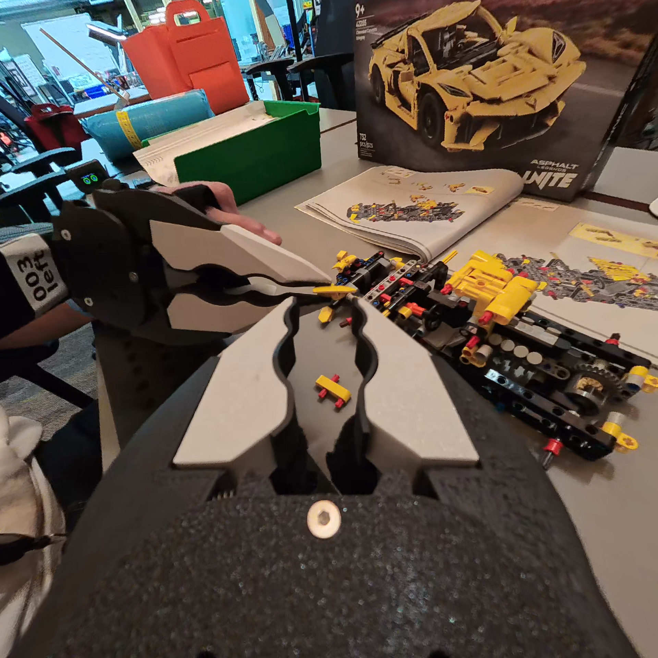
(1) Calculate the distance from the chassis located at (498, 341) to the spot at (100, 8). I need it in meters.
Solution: They're about 7.100 m apart.
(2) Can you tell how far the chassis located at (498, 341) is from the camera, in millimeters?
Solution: Its depth is about 186 mm.
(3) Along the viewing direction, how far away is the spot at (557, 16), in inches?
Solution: 10.8 in or so.
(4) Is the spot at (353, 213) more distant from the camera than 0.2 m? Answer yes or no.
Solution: yes
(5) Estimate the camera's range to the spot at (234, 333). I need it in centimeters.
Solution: Approximately 16.9 cm.
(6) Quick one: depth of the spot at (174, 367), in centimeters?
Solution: Its depth is about 23.6 cm.
